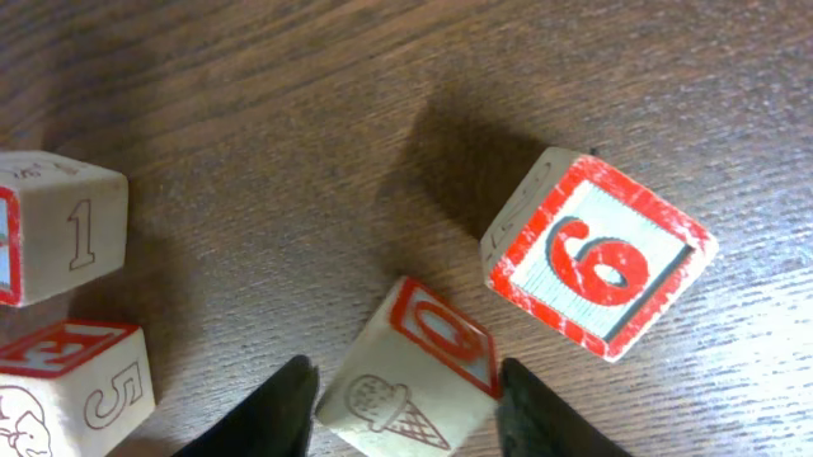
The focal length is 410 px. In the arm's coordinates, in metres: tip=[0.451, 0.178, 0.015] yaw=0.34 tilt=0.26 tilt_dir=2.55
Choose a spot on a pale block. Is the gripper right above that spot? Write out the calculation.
Pale block: at (78, 400)
Going straight down, the gripper lands at: (402, 378)
Gap right in the picture ≈ -0.085 m
Gap up in the picture ≈ -0.013 m
Picture right, in the arm's axes = (cos(yaw), sin(yaw)) = (cos(0.34), sin(0.34)) = (0.943, 0.333)
Picture up, in the arm's axes = (-sin(yaw), cos(yaw)) = (-0.333, 0.943)
Move = gap right × picture right + gap up × picture up = -0.085 × (0.943, 0.333) + (-0.013) × (-0.333, 0.943) = (-0.076, -0.041) m
Goal = tip + move = (0.451, 0.178) + (-0.076, -0.041) = (0.375, 0.137) m
Distance to move = √((-0.076)² + (-0.041)²) = 0.086 m
Lined up (within 0.02 m)? 0.086 ≥ 0.02, so no
